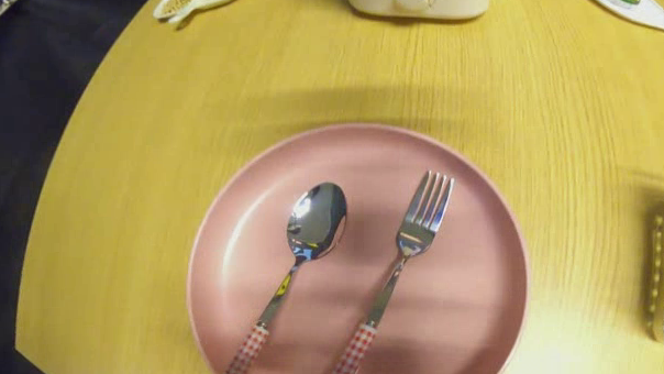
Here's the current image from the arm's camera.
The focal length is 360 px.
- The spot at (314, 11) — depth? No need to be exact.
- 35 centimeters
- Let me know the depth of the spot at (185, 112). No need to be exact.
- 33 centimeters
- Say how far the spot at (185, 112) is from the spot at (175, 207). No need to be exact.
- 12 centimeters
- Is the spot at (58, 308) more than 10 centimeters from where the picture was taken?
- Yes
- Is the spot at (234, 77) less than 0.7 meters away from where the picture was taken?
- Yes
